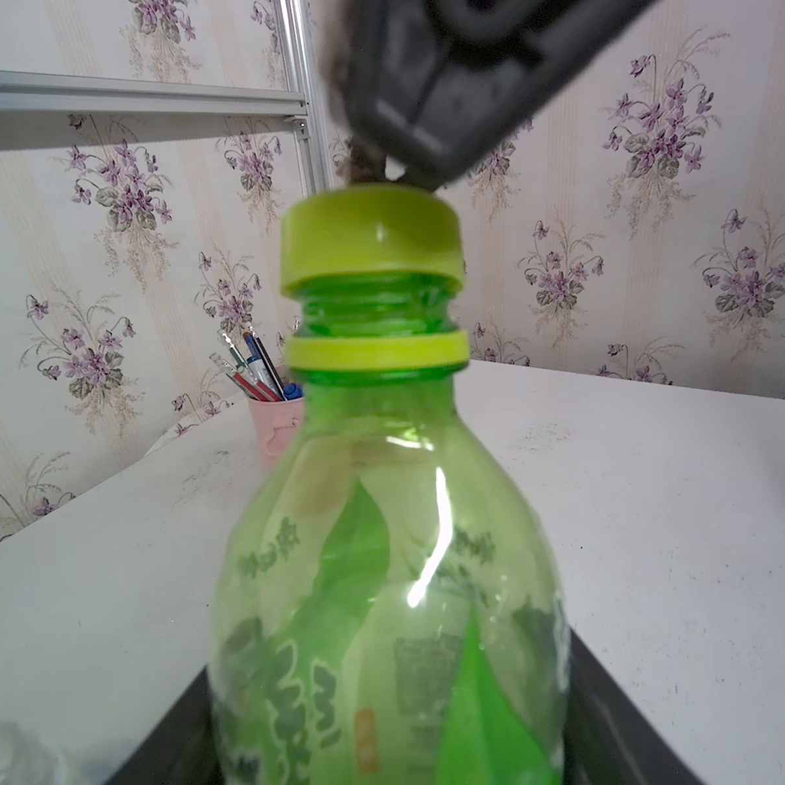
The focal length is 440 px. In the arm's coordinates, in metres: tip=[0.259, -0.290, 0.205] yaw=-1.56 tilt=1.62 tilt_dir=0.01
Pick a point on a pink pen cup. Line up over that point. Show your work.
Pink pen cup: at (278, 418)
Where the gripper would land: (404, 636)
Offset right in the image: about -0.123 m
Offset up in the image: about 0.284 m
Image right, in the arm's axes = (cos(yaw), sin(yaw)) = (cos(-1.56), sin(-1.56)) = (0.011, -1.000)
Image up, in the arm's axes = (-sin(yaw), cos(yaw)) = (1.000, 0.011)
Move = offset right * image right + offset up * image up = -0.123 * (0.011, -1.000) + 0.284 * (1.000, 0.011) = (0.283, 0.126) m
Target = tip + move = (0.259, -0.290) + (0.283, 0.126) = (0.542, -0.164) m
Length of the move = sqrt(0.283^2 + 0.126^2) = 0.310 m
Already lined up (within 0.02 m)? 0.310 >= 0.02, so no
